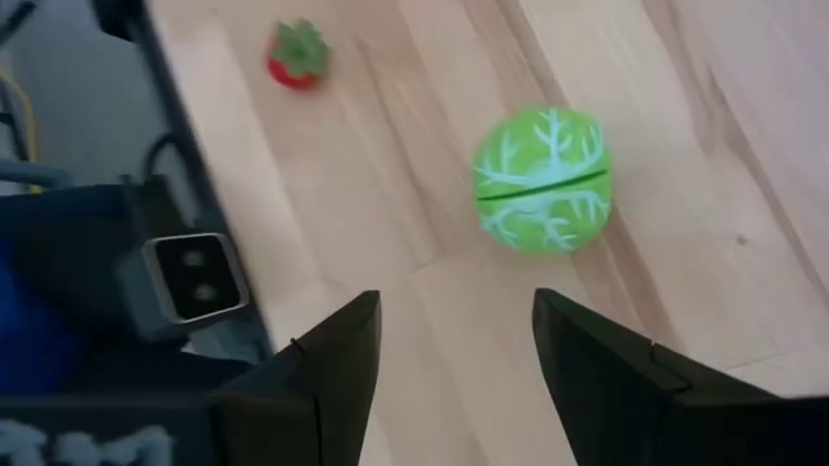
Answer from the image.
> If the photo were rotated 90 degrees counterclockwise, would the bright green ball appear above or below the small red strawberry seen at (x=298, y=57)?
above
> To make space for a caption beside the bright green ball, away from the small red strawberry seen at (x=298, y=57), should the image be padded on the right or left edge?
right
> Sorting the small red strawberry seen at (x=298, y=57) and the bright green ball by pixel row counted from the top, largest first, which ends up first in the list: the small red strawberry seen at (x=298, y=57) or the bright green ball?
the bright green ball
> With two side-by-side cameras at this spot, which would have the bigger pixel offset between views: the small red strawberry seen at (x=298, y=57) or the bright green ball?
the bright green ball
